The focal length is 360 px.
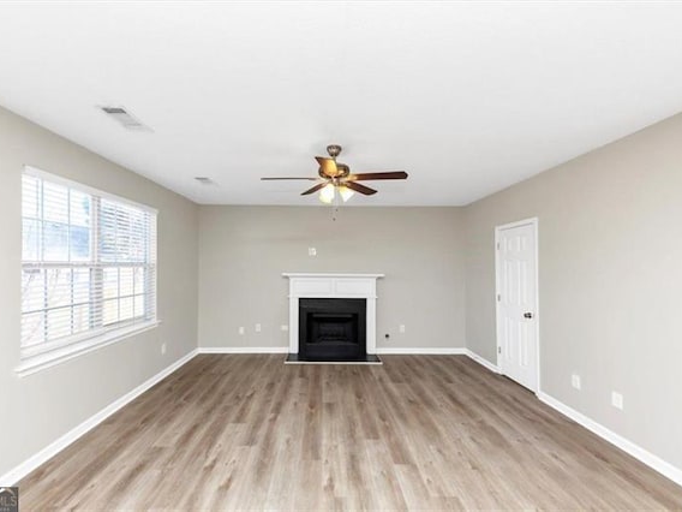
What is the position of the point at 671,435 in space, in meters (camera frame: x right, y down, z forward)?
(2.30, 1.25, 2.60)

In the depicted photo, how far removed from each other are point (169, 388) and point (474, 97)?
4.31 meters

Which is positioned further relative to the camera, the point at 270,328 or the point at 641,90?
the point at 270,328

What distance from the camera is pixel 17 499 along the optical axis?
2.16m

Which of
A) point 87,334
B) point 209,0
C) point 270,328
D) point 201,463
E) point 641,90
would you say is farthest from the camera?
point 270,328

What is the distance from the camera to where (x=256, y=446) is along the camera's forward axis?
2896 mm

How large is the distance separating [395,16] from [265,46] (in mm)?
612

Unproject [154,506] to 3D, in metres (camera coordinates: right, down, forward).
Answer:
(-1.14, 1.52, 2.15)

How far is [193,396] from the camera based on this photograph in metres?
3.99

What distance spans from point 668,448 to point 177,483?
341 cm

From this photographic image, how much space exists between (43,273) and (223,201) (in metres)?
3.15

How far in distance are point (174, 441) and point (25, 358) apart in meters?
1.28

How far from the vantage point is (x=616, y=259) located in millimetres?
3075

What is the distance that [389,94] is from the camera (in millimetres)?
2190

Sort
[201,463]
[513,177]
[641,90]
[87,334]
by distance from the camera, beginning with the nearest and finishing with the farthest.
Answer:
[641,90] < [201,463] < [87,334] < [513,177]

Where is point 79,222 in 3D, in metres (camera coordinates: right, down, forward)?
(-2.33, -0.29, 3.11)

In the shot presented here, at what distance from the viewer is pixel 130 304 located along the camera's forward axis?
400 centimetres

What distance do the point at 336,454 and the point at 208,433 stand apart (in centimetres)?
117

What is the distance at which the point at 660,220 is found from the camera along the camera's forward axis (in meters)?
2.68

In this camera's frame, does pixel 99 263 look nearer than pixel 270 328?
Yes

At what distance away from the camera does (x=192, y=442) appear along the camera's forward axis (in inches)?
115

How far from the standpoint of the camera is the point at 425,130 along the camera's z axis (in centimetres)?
278
